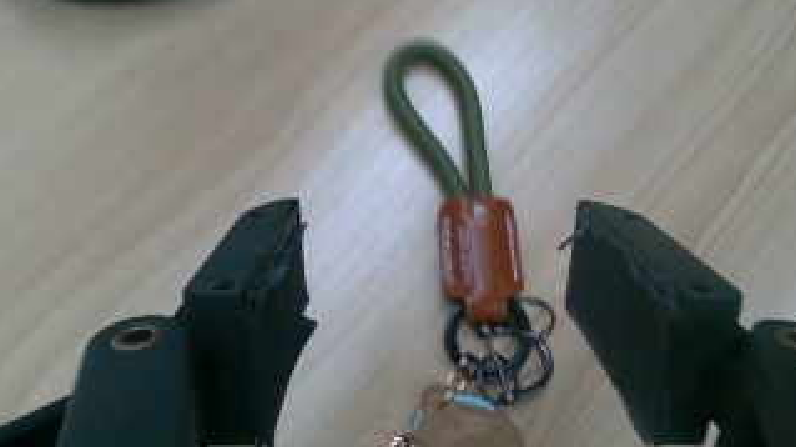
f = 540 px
the brown leather clasp at 475,218 est. width	2.5 cm
viewer distance to the brown leather clasp at 475,218	17.6 cm
max dimension of the brown leather clasp at 475,218	4.0 cm
